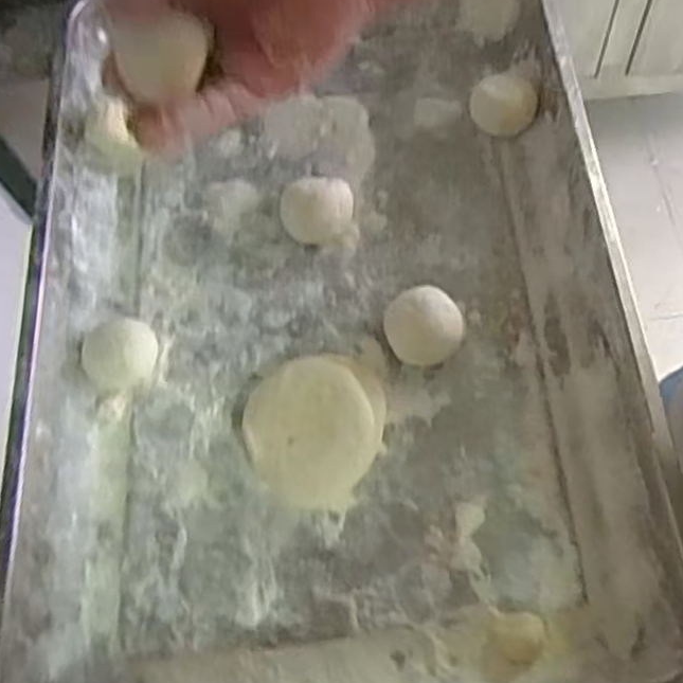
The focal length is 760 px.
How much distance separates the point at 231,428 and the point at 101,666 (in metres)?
0.164

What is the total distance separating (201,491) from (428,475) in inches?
5.76

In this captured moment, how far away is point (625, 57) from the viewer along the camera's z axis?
1407mm

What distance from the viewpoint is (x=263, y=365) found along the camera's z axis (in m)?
0.529

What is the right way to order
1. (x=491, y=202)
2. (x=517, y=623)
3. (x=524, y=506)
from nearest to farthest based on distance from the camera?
(x=517, y=623) → (x=524, y=506) → (x=491, y=202)

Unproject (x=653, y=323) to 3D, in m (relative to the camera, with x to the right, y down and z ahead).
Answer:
(0.620, -0.036, 1.466)

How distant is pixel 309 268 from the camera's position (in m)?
0.561

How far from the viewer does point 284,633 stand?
44.0cm

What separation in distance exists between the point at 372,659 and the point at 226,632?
0.292 feet

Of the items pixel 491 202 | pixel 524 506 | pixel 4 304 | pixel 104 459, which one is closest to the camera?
pixel 524 506

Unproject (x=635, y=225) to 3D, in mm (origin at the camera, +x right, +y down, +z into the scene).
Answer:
(628, -248, 1589)

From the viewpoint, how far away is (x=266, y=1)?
0.364 m

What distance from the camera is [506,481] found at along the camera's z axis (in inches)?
18.35

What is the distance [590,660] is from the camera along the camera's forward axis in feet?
1.333

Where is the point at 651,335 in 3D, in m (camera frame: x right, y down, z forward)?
(0.610, -0.013, 1.451)

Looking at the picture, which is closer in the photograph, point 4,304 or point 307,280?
point 307,280

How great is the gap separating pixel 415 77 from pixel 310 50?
0.267 metres

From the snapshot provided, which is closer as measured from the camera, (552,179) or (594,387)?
(594,387)

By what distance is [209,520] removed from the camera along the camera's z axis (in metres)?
0.482

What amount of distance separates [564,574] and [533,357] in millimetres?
146

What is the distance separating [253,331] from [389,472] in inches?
5.68

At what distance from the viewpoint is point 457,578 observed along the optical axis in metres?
0.442

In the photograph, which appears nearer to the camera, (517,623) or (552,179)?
(517,623)
